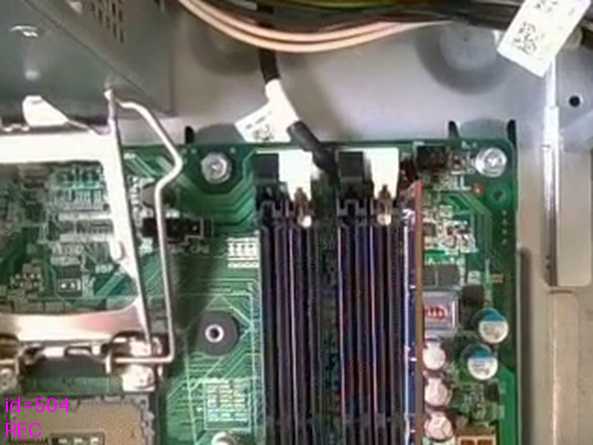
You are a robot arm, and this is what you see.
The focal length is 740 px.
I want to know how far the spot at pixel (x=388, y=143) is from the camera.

20 centimetres

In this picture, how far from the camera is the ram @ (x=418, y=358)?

18 centimetres

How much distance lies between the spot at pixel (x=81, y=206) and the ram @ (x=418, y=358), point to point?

10 centimetres

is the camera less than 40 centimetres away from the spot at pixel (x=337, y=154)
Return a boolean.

True

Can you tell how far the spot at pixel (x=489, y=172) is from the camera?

19 centimetres

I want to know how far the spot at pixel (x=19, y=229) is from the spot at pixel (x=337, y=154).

9 centimetres

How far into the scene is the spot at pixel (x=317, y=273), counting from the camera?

19 centimetres

